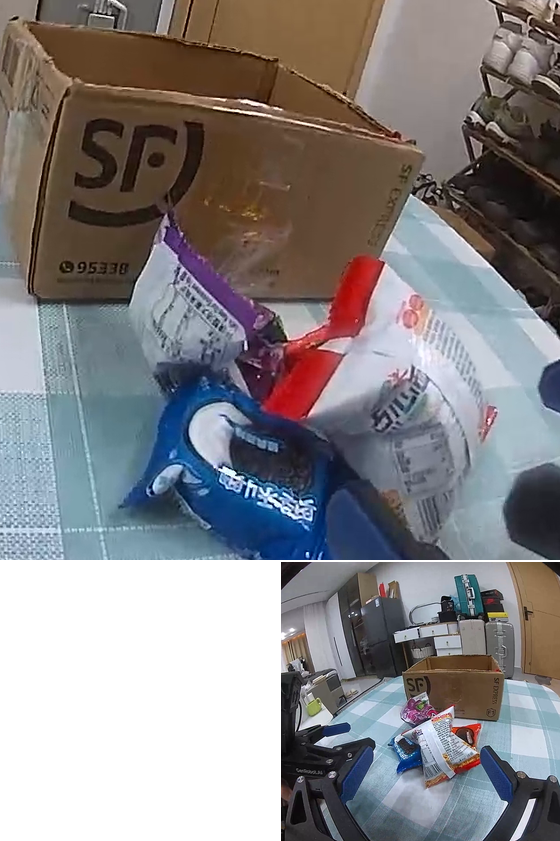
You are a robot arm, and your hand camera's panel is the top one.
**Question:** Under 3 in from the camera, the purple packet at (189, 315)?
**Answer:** No

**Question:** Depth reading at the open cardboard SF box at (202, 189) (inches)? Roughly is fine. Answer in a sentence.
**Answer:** I'd say 9 in.

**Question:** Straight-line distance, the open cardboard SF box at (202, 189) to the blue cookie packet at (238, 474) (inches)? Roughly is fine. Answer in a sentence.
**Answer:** That's roughly 5 in.

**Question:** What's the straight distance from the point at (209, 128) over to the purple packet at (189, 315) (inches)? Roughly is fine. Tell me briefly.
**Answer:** Approximately 3 in.

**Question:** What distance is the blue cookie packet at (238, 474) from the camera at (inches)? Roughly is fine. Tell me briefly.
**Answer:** 6 in, roughly.

